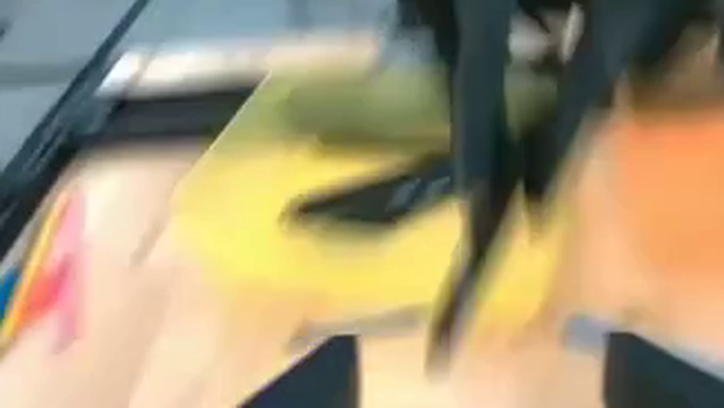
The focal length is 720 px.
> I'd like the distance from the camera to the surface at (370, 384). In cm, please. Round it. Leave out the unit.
42
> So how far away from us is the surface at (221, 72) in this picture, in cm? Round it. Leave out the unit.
73
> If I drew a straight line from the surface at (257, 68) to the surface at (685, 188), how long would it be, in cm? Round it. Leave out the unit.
42
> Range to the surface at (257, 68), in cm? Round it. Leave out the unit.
73
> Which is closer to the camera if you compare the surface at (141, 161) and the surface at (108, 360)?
surface at (108, 360)
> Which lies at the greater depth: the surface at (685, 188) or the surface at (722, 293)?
surface at (685, 188)
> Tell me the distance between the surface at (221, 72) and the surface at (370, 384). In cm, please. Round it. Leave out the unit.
41
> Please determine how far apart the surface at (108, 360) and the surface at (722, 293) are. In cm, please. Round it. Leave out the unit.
39
